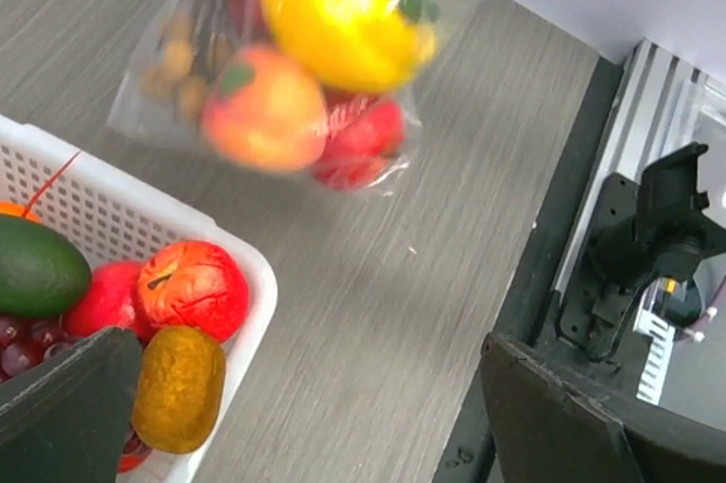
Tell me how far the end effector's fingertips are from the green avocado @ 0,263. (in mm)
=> 259 mm
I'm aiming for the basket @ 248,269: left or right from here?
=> Left
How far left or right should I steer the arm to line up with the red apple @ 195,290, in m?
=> Left by 0.068 m
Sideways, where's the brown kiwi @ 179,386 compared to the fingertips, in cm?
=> Left by 6.9 cm
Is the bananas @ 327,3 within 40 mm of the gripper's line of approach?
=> Yes
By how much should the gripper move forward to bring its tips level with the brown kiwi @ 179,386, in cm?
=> 6.6 cm
